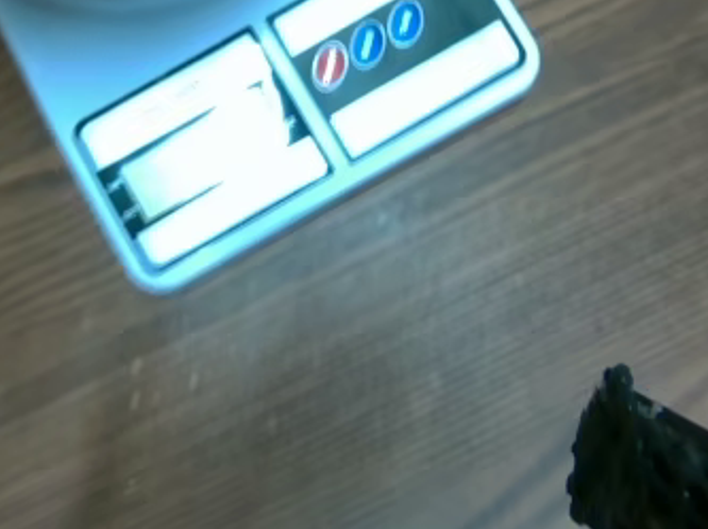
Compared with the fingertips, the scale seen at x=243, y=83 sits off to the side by 0.6 cm to the left.
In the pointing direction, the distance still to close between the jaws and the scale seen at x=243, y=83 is 14.5 cm.
